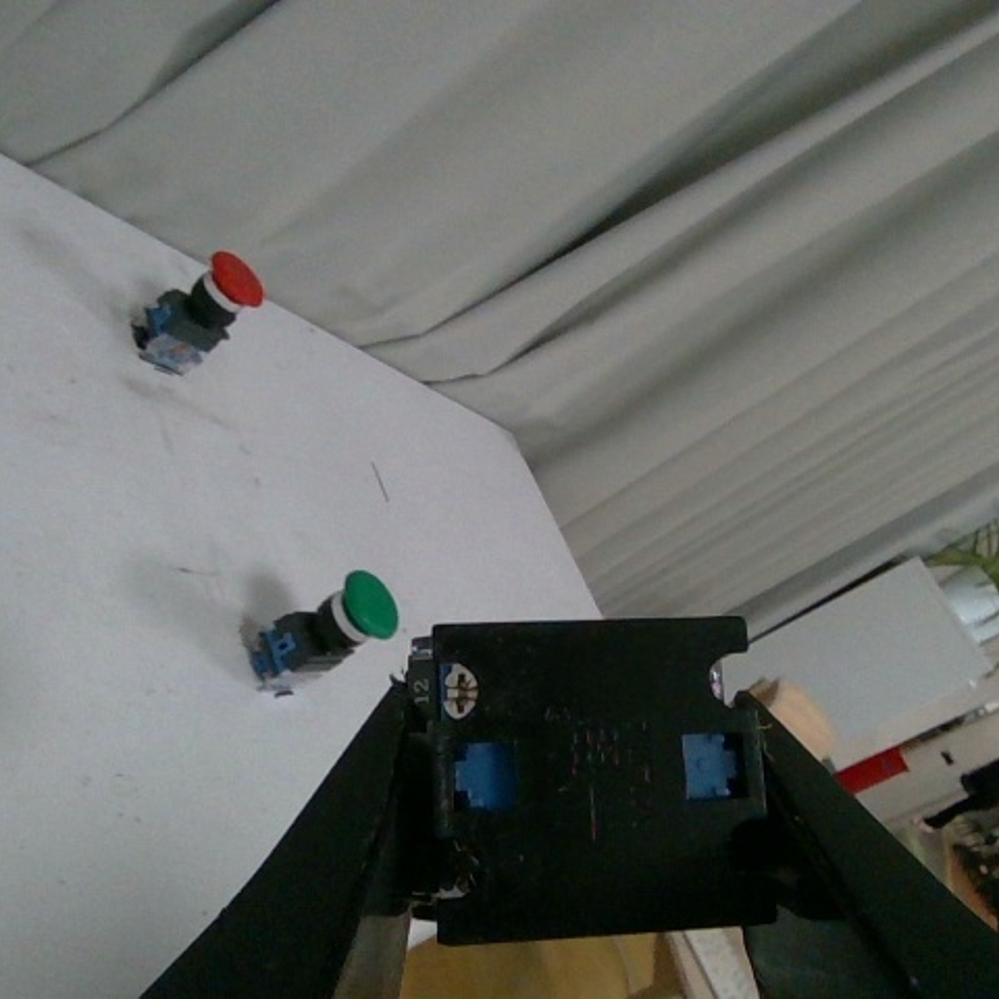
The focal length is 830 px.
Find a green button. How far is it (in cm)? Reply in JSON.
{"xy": [369, 602], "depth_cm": 42.1}
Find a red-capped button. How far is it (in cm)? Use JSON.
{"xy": [234, 275], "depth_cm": 48.0}
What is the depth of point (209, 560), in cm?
44.7
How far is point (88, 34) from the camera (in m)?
0.424
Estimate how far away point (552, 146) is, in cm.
62.3
